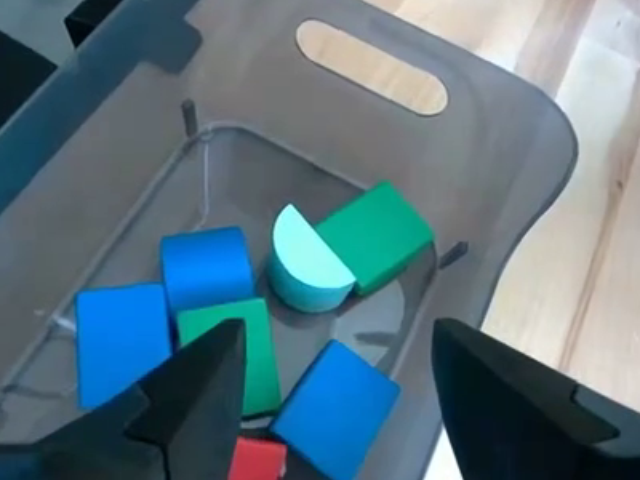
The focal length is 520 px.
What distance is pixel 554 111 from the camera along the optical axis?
154 mm

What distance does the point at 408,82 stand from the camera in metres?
0.260

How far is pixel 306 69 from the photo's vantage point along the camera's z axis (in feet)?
0.823

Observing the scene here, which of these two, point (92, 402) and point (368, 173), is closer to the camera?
point (92, 402)

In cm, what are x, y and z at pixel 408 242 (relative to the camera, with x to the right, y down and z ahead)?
(3.3, 0.1, 19.6)

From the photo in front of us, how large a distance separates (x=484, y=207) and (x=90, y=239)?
16.9cm

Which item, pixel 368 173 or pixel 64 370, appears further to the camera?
pixel 368 173

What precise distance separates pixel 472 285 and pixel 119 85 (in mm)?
177

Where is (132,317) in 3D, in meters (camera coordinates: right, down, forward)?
(-0.061, 0.025, 0.164)

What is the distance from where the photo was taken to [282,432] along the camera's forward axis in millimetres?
159

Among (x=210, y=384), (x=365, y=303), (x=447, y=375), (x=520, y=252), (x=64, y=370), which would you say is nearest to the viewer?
(x=210, y=384)

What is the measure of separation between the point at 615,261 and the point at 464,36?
0.448 ft

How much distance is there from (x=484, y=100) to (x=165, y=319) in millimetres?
123

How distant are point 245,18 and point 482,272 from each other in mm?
166

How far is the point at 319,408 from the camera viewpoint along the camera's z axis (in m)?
0.164

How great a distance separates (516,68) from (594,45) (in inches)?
2.16

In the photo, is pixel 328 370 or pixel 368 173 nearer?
pixel 328 370

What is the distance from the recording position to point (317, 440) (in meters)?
0.159

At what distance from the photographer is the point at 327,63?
0.836 ft

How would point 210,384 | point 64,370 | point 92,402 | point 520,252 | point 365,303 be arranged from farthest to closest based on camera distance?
point 520,252 → point 365,303 → point 64,370 → point 92,402 → point 210,384

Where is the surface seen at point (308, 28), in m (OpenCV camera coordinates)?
(-0.006, -0.107, 0.262)

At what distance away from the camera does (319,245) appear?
0.179m

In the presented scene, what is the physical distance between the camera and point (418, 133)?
24.8cm
